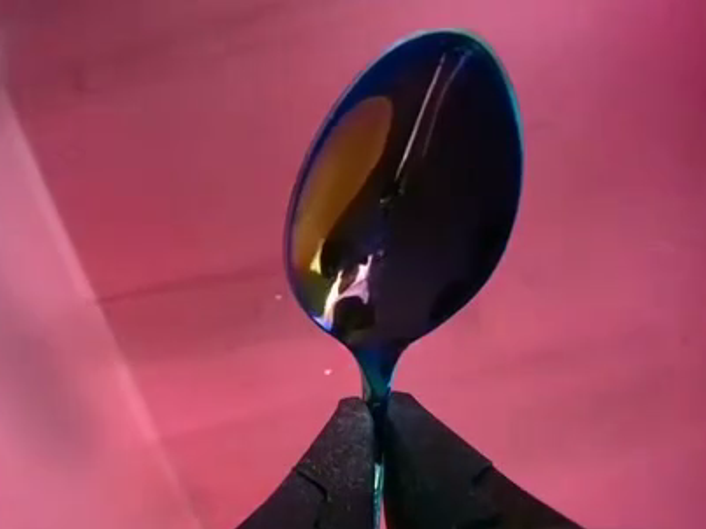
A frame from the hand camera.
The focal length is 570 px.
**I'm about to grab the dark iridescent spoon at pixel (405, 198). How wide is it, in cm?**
5.1 cm

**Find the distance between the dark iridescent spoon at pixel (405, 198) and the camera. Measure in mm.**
95 mm

